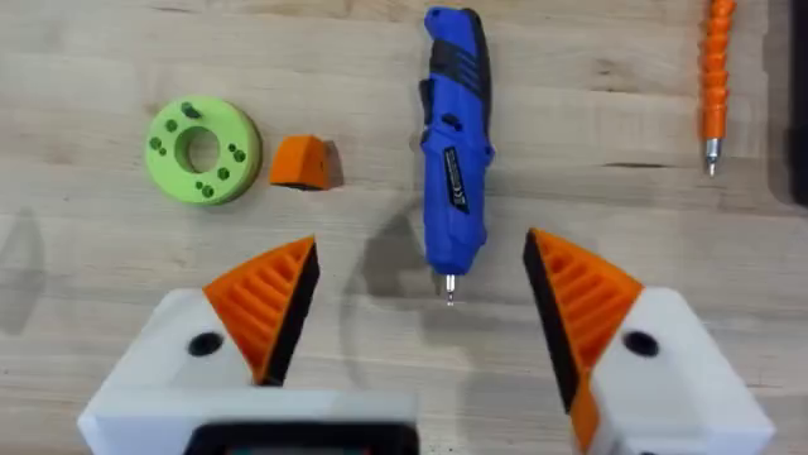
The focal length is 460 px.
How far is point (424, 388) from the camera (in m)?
0.387
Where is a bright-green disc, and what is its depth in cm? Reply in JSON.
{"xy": [202, 151], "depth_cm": 38.9}
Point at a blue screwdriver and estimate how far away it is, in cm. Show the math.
Location: (456, 139)
Edge pixels: (423, 155), (493, 153)
Apparent size = √((493 − 423)² + (155 − 153)²) = 70 px
True size ≈ 5.5 cm
Distance from the camera = focal length × true size / apparent size = 460 × 5.5 / 70 = 36.1 cm
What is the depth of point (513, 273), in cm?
38.3
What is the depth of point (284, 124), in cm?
38.8
